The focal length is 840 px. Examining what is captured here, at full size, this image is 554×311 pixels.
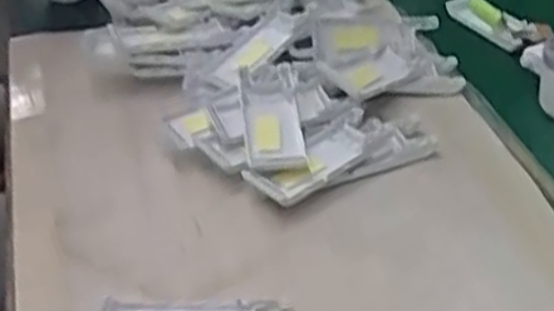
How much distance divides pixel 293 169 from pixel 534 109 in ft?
0.699

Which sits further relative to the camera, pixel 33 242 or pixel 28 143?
pixel 28 143

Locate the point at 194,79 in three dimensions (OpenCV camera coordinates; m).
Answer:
(-0.062, -0.058, 0.654)

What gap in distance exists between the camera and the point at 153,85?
685 mm

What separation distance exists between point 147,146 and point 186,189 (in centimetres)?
5.2

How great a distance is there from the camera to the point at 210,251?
1.715 feet

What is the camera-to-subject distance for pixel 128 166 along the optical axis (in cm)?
58.4

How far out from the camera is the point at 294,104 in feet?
1.964

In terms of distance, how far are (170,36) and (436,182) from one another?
0.261 metres

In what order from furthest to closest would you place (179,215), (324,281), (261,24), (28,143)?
(261,24), (28,143), (179,215), (324,281)

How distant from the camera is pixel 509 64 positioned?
2.220 ft

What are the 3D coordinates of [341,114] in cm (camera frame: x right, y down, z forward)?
(4.6, -2.9, 59.5)

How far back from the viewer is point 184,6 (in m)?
0.714

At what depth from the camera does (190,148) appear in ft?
1.917

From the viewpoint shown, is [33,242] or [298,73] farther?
[298,73]

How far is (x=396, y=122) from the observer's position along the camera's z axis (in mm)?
596

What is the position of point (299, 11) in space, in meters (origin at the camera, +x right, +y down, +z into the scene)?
(0.019, -0.117, 0.694)

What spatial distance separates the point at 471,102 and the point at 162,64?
0.245 metres

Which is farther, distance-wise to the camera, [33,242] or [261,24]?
[261,24]

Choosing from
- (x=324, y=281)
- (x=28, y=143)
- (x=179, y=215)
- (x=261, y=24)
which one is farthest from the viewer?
(x=261, y=24)

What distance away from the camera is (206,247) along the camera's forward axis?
1.726 feet

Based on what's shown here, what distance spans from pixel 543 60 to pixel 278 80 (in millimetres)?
202

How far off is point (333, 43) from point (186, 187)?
0.173m
